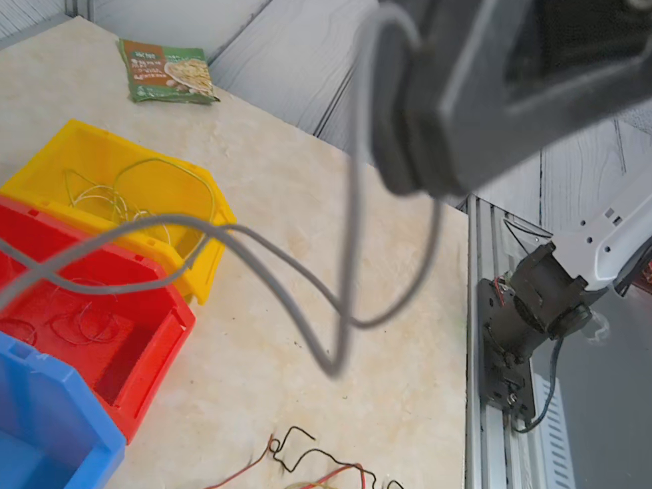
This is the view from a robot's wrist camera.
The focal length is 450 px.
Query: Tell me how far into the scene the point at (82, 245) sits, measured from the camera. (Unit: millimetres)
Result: about 359 millimetres
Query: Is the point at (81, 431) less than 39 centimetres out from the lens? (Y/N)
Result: Y
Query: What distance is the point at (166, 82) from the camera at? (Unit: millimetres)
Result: about 664 millimetres
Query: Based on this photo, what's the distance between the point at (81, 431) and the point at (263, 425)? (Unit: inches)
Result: about 6.2 inches
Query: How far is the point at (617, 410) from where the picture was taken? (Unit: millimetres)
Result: about 570 millimetres
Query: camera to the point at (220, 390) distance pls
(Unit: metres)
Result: about 0.397 metres
